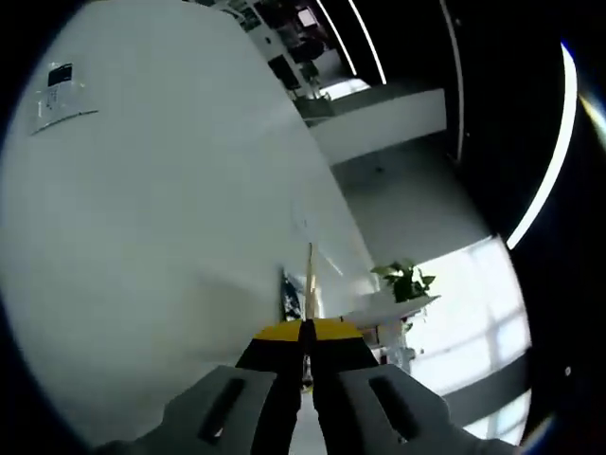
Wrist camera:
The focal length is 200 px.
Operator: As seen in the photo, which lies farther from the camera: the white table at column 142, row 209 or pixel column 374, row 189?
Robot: pixel column 374, row 189
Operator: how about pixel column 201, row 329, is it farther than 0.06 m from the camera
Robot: yes
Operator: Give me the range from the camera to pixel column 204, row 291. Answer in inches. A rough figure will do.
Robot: about 5 in
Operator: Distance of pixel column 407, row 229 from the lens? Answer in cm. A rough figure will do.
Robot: about 254 cm
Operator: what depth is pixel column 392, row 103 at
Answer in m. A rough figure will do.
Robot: about 2.07 m
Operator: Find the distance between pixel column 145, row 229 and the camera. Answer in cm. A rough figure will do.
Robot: about 9 cm
